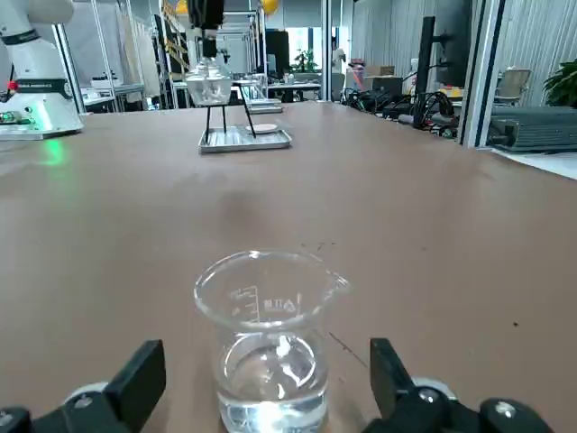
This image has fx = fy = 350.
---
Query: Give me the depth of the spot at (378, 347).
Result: 12.5 cm
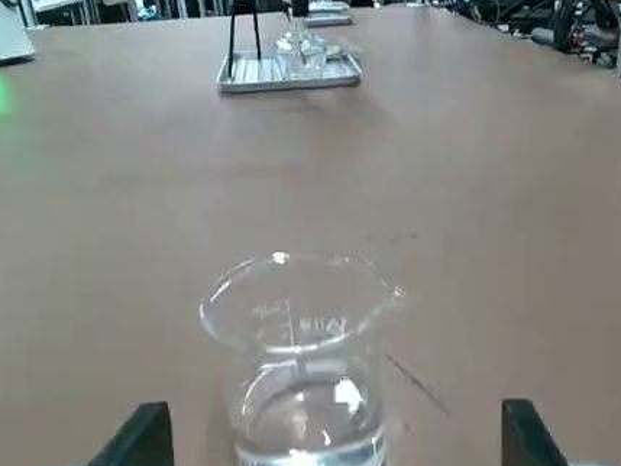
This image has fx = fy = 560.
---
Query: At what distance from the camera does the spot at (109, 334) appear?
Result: 29.2 cm
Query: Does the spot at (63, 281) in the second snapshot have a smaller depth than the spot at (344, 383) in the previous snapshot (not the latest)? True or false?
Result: false
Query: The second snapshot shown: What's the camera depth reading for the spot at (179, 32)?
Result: 137.3 cm
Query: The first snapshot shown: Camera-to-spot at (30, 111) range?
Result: 92.3 cm
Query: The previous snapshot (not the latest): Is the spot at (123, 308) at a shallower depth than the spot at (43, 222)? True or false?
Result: true
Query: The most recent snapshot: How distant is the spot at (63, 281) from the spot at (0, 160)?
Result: 28.3 cm
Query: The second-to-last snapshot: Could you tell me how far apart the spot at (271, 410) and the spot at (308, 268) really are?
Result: 13.6 cm
